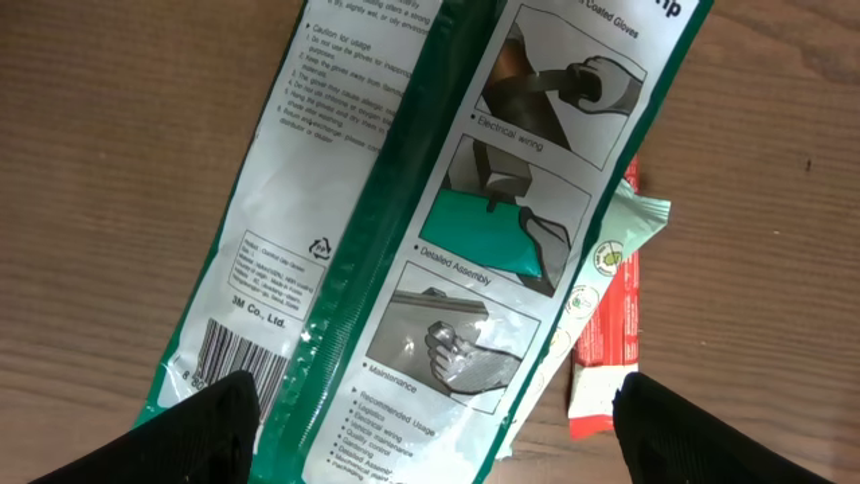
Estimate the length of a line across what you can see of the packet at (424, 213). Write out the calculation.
Real size ≈ 12.7 cm
Edges: (256, 134), (570, 283)
Apparent size = sqrt((570 - 256)^2 + (283 - 134)^2) = 348 px
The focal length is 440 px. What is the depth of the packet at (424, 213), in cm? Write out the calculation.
Depth = focal length * real size / apparent size = 440 * 12.7 / 348 = 16.1 cm
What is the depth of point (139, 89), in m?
0.168
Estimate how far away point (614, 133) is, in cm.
14.8
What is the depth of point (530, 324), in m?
0.150
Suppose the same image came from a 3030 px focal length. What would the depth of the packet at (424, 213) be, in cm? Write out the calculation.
Depth = focal length * real size / apparent size = 3030 * 12.7 / 348 = 110.6 cm
